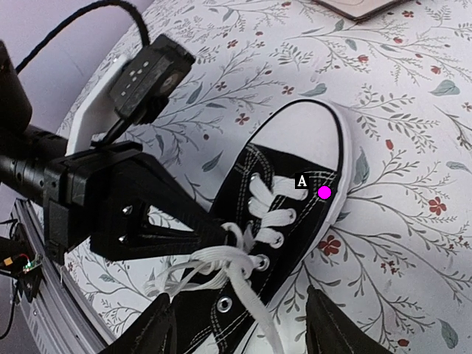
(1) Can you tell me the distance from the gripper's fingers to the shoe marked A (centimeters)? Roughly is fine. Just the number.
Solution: 9
